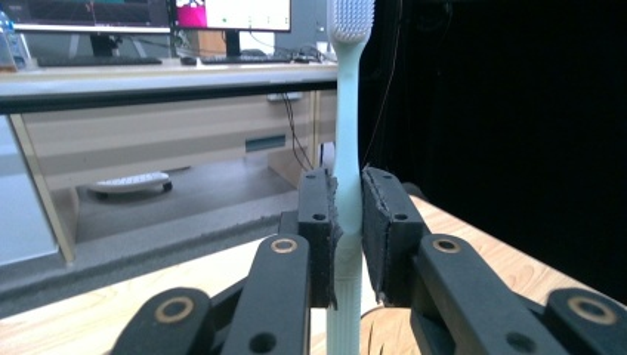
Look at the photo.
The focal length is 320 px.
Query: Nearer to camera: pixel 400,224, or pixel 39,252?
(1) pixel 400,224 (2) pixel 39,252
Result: 1
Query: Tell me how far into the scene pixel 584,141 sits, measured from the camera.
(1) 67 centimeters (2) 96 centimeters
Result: 2
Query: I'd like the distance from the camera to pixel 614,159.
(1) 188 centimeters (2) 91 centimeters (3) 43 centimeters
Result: 2
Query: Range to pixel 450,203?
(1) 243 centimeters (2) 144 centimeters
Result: 2
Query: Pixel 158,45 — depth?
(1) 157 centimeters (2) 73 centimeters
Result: 1
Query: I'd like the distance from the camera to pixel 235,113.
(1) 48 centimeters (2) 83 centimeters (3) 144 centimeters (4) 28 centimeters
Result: 3
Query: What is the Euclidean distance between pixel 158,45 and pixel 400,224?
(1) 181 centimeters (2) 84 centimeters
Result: 1
